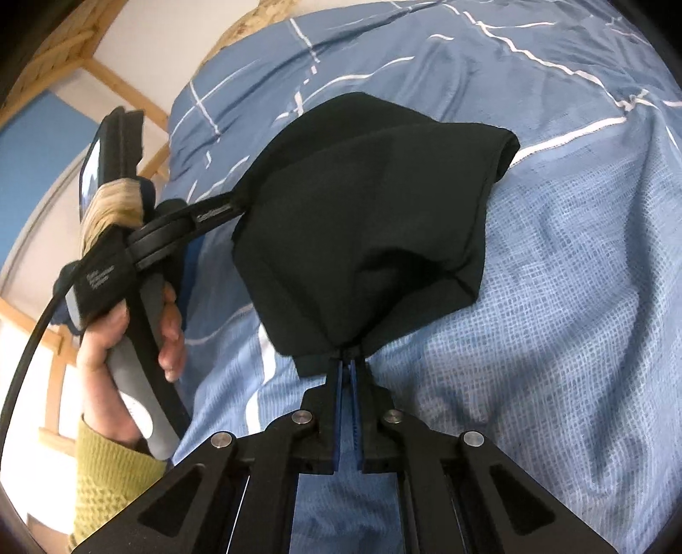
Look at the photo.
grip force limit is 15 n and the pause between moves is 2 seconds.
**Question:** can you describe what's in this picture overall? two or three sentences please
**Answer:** a piece of black fabric is held over rumpled blue bedding with white line patterns. the dark jaws at the bottom pinch one edge of it, while a hand in a yellow-green knit sleeve holds another gripper device that reaches the fabric from the left. there's some light wooden framing and a pale wall in the background.

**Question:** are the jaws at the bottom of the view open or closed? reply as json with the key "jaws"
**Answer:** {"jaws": "closed"}

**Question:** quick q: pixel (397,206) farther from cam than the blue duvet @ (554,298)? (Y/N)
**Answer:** Y

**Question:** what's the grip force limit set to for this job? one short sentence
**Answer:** the grip force limit is 15 n.

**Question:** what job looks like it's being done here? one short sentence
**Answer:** someone seems to be folding or arranging a black cloth on a bed using two hand-held grippers.

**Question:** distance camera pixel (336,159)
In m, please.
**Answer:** 0.126

